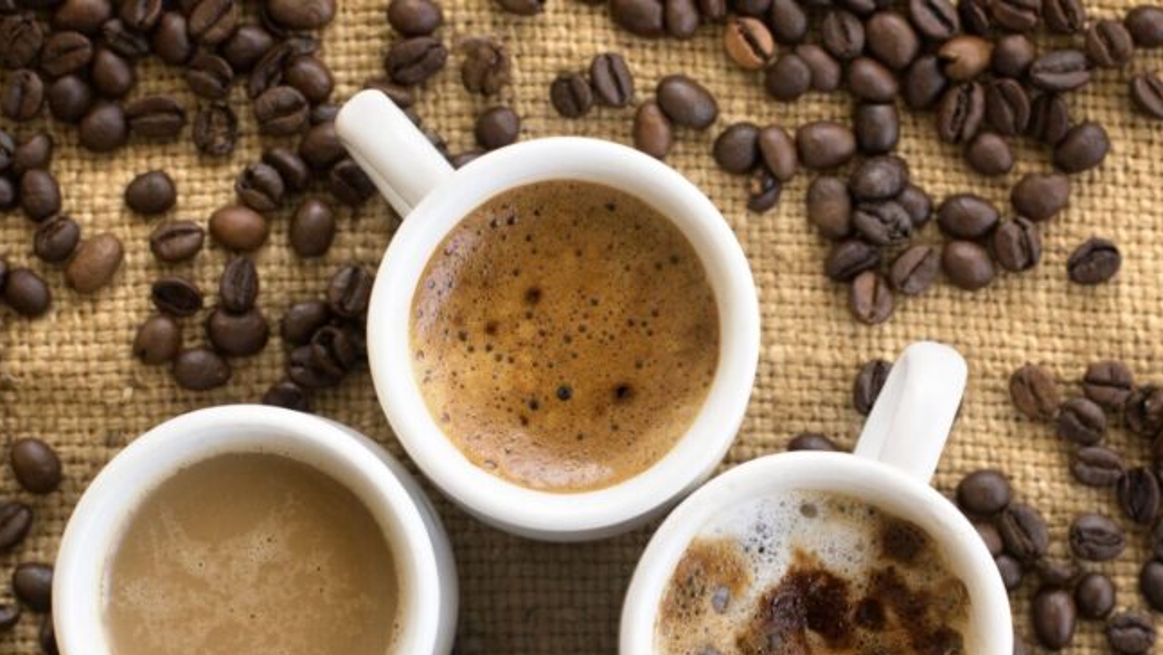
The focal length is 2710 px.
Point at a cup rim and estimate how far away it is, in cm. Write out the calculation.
Pixel: (541, 501)
Edge pixels: (552, 537), (577, 137)
Apparent size = sqrt((577 - 552)**2 + (537 - 137)**2) = 401 px
Actual size ~ 7.0 cm
Distance from the camera = focal length * actual size / apparent size = 2710 * 7.0 / 401 = 47.3 cm
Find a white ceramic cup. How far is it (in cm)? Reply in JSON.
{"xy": [897, 493], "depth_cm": 47.7}
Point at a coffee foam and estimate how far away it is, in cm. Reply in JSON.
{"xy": [815, 643], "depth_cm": 49.3}
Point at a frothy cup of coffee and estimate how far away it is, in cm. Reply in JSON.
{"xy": [822, 627], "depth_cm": 49.3}
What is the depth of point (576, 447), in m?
0.491
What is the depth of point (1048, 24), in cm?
53.7
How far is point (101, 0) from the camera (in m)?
0.527
